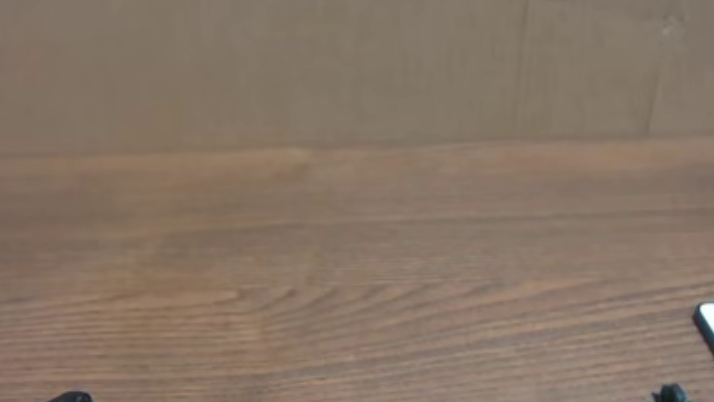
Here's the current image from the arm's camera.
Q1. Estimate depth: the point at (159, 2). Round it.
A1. It's 22 inches away.

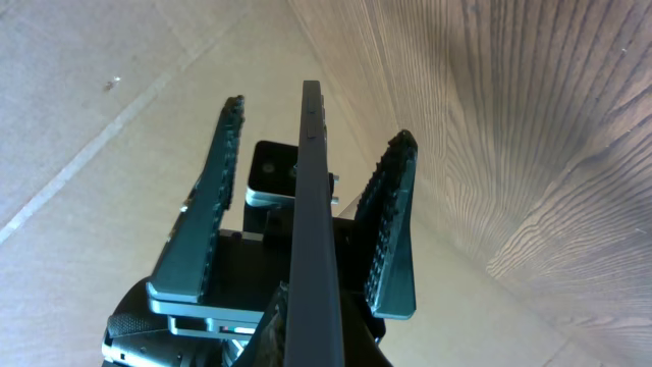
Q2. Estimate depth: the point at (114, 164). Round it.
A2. It's 17 inches away.

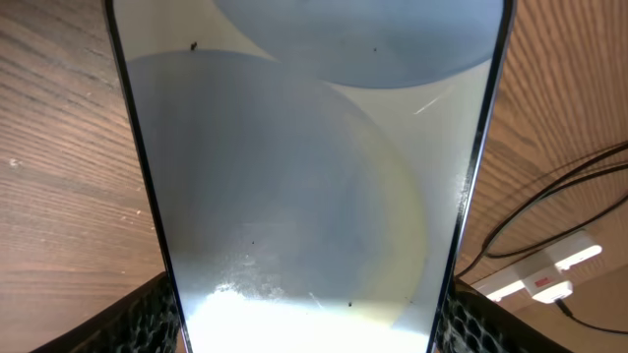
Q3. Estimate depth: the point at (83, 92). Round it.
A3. It's 5 inches away.

